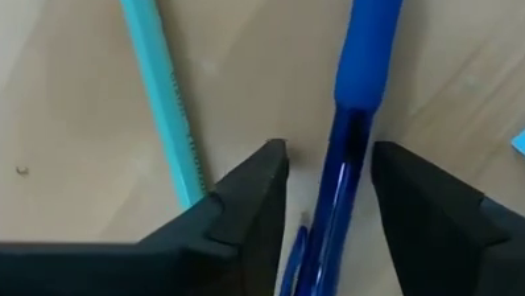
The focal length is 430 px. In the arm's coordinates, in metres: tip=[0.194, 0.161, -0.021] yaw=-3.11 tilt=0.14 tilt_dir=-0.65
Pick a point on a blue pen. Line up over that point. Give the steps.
Blue pen: at (359, 97)
Going straight down, the gripper lands at: (340, 161)
Offset right in the image ≈ 0.005 m
Offset up in the image ≈ 0.022 m
Image right, in the arm's axes = (cos(yaw), sin(yaw)) = (cos(-3.11), sin(-3.11)) = (-1.000, -0.032)
Image up, in the arm's axes = (-sin(yaw), cos(yaw)) = (0.032, -1.000)
Move = offset right * image right + offset up * image up = 0.005 * (-1.000, -0.032) + 0.022 * (0.032, -1.000) = (-0.004, -0.022) m
New position = tip + move = (0.194, 0.161) + (-0.004, -0.022) = (0.190, 0.139) m
Length of the move = sqrt((-0.004)^2 + (-0.022)^2) = 0.022 m
Lined up before moving (within 0.02 m)? 0.022 >= 0.02, so no
